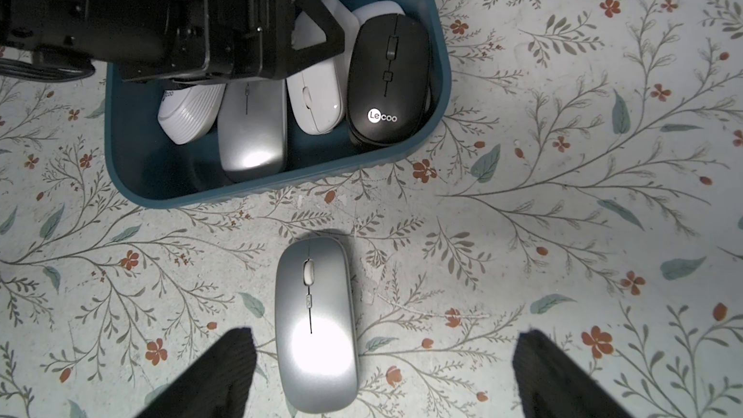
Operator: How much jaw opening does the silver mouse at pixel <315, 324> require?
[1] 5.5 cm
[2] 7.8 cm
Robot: [1]
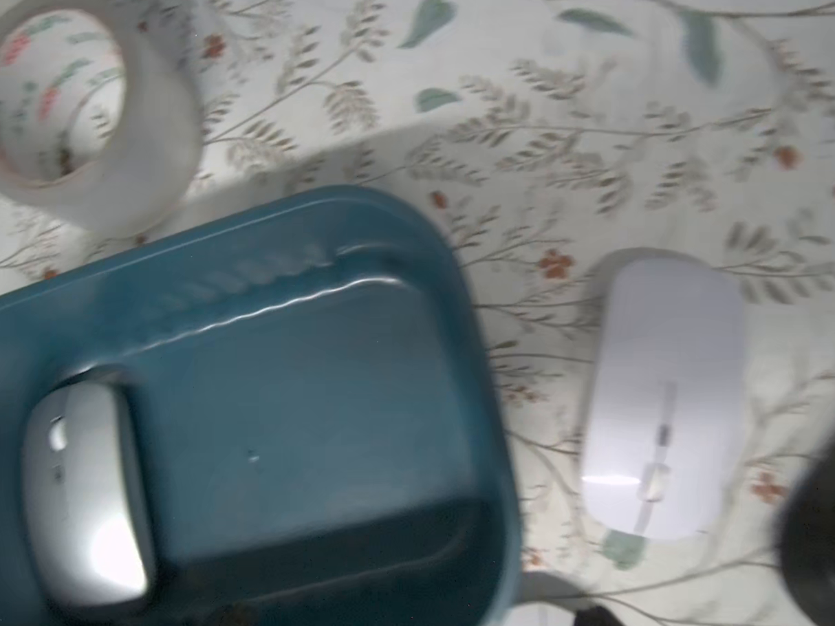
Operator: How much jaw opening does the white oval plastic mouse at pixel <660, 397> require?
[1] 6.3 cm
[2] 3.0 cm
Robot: [1]
